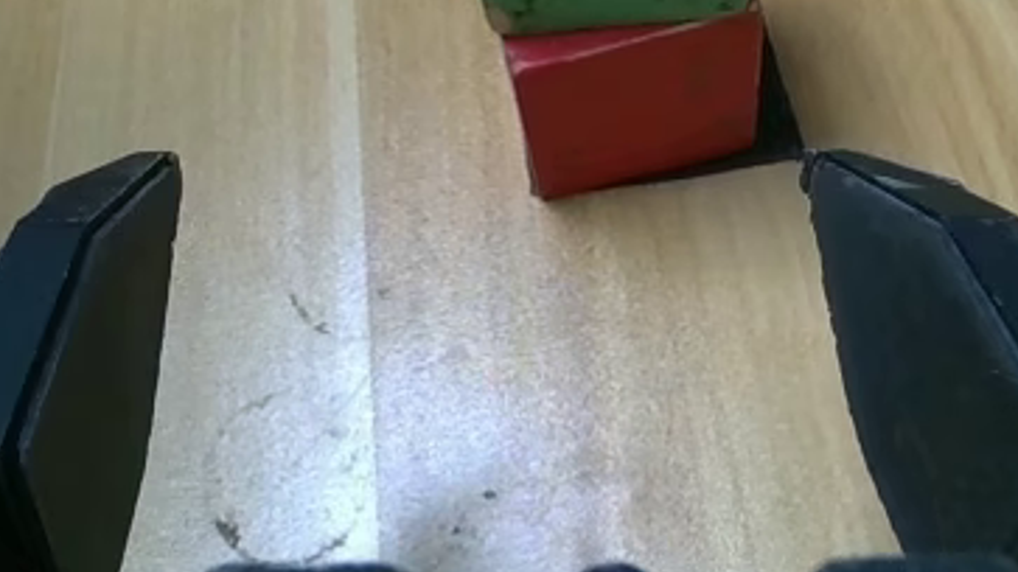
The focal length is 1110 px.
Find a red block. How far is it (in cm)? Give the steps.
Pixel: (621, 105)
Opposite edges: (522, 119), (757, 81)
Size in pixels = √((757 − 522)² + (119 − 81)²) = 238 px
True size ≈ 3.9 cm
Depth = focal length × true size / size in pixels = 1110 × 3.9 / 238 = 18.2 cm
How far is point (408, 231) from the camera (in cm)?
20.5
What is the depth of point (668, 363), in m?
0.180
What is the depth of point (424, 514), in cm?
17.5
